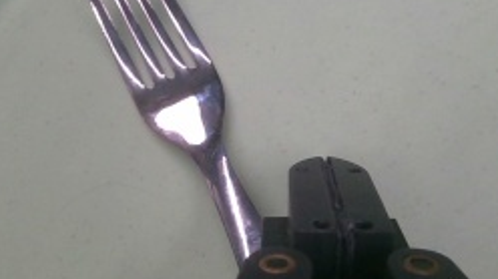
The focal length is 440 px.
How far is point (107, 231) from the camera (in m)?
0.115
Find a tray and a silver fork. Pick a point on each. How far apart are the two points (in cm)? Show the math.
Tray: at (474, 61), depth ≈ 12.7 cm
Silver fork: at (171, 79), depth ≈ 12.4 cm
Difference across the image ≈ 8.8 cm
Depth difference = 12.7 - 12.4 = 0.3 cm
Straight-line distance = √(difference across the image² + depth difference²) = √(8.8² + 0.3²) = 8.8 cm
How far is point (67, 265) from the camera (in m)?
0.113
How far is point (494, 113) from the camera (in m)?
0.123
